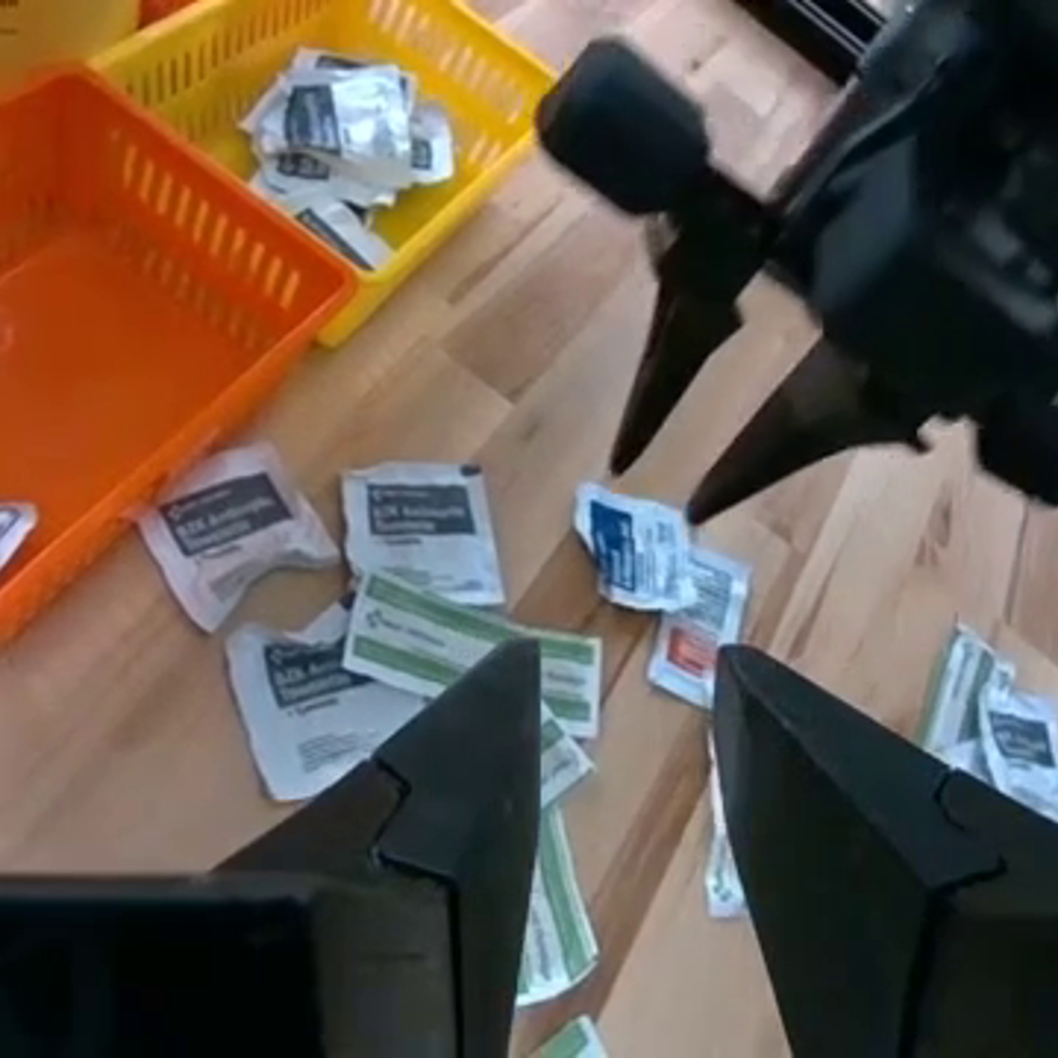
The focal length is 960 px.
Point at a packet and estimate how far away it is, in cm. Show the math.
Location: (230, 527)
Endpoints: (163, 569), (300, 494)
Span in pixels = √((300 − 163)² + (569 − 494)²) = 156 px
Real span ≈ 4.8 cm
Distance from the camera = focal length × real span ÷ span in pixels = 960 × 4.8 ÷ 156 = 29.5 cm
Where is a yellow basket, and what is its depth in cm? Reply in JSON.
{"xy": [204, 60], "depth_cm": 33.4}
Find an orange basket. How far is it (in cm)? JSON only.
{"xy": [27, 283], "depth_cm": 30.6}
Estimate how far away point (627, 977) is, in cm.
28.2
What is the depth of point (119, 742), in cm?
25.8
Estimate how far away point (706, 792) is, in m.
0.322
